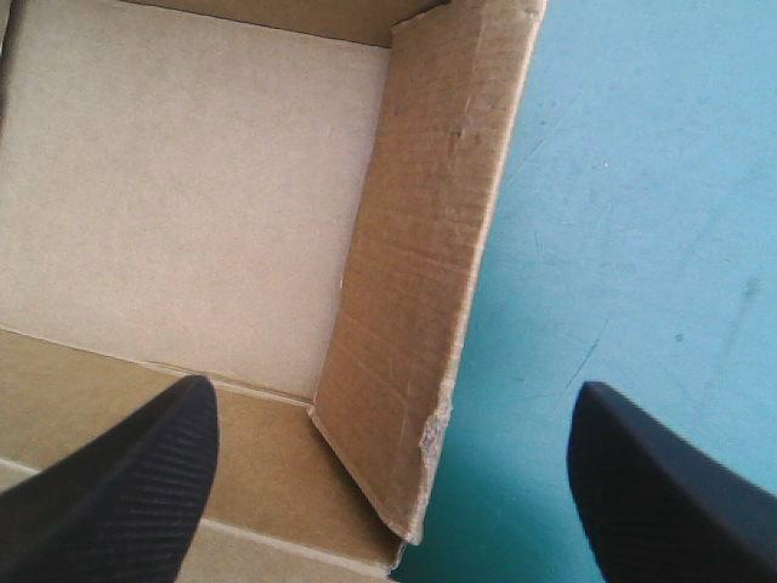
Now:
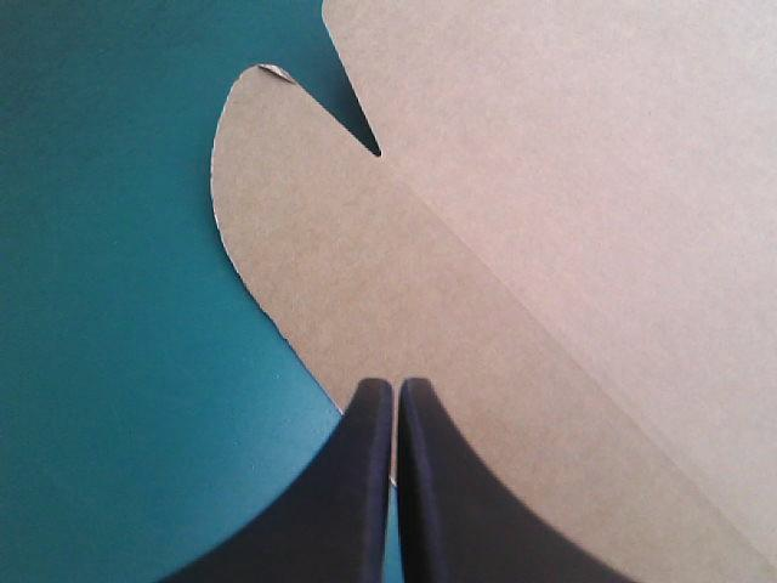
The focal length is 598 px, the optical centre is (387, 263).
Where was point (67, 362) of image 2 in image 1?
out of view
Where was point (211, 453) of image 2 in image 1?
out of view
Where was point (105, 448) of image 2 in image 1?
out of view
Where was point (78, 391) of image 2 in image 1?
out of view
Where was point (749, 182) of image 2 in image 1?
out of view
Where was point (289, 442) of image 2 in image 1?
out of view
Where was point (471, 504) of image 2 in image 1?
on the gripper
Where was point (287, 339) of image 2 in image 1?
out of view
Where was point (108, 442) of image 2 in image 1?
out of view
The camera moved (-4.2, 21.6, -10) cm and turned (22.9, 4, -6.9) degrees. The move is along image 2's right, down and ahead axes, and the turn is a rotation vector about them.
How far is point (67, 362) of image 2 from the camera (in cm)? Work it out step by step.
Same point in image 1: out of view, so can't triangulate
Estimated depth ≈ 30.4 cm
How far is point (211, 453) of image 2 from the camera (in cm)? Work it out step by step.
Same point in image 1: out of view, so can't triangulate
Estimated depth ≈ 28.4 cm
